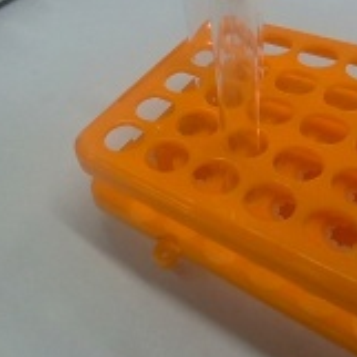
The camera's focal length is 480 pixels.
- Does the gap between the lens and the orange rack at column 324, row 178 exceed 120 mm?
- yes
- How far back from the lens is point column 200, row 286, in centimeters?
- ~21.4 cm
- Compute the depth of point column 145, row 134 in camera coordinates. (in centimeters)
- ~20.8 cm
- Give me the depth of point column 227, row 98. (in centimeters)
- ~18.5 cm
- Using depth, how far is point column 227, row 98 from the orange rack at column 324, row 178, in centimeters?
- ~4.6 cm
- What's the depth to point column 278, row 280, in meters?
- ~0.187 m
